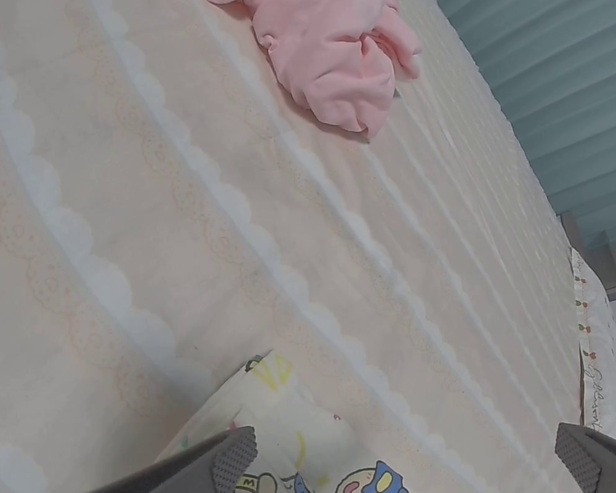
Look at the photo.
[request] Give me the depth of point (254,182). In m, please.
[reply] Around 0.202 m.
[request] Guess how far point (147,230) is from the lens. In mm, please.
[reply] Approximately 154 mm.
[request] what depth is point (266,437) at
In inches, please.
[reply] Looks like 5.1 in.
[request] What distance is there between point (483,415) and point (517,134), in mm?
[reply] Around 1387 mm, point to point.
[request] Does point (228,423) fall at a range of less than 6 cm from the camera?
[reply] nope
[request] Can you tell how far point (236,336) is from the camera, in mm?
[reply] I'd estimate 160 mm.
